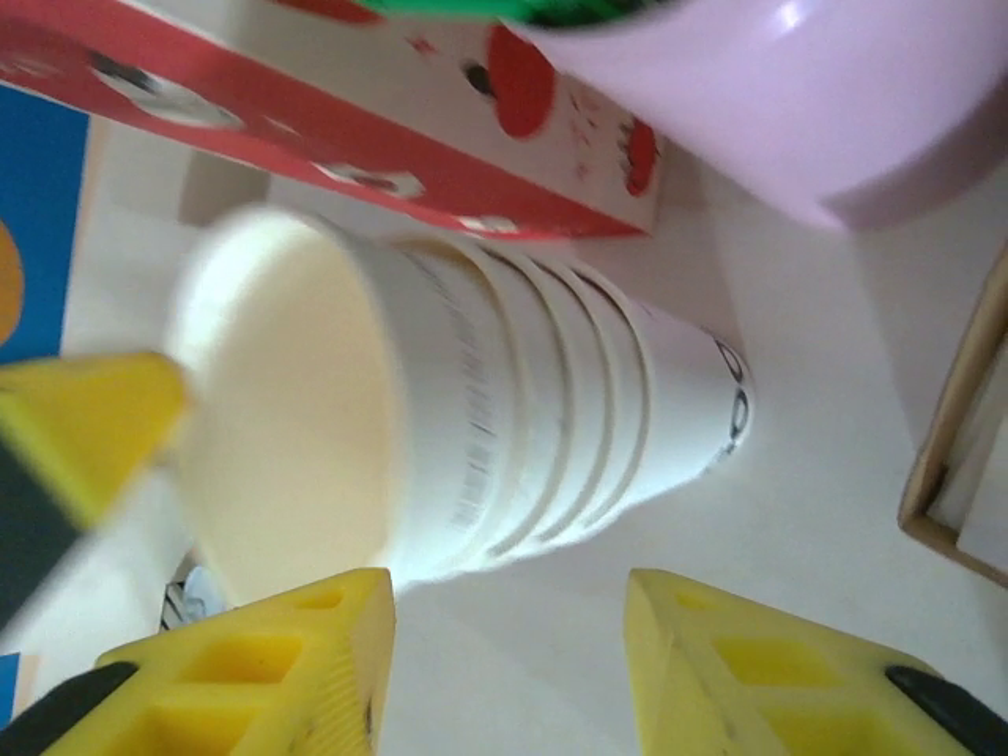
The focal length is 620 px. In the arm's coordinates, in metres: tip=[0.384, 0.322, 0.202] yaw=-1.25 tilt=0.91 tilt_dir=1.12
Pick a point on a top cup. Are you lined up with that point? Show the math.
Top cup: at (284, 426)
Spot straight below the gripper: (842, 515)
Offset right in the picture ≈ -0.067 m
Offset up in the picture ≈ 0.027 m
Picture right, in the arm's axes = (cos(yaw), sin(yaw)) = (cos(-1.25), sin(-1.25)) = (0.315, -0.949)
Picture up, in the arm's axes = (-sin(yaw), cos(yaw)) = (0.949, 0.315)
Move = offset right * picture right + offset up * picture up = -0.067 * (0.315, -0.949) + 0.027 * (0.949, 0.315) = (0.005, 0.072) m
New position = tip + move = (0.384, 0.322) + (0.005, 0.072) = (0.389, 0.394) m
Length of the move = sqrt(0.005^2 + 0.072^2) = 0.072 m
Lined up (within 0.02 m)? 0.072 >= 0.02, so no
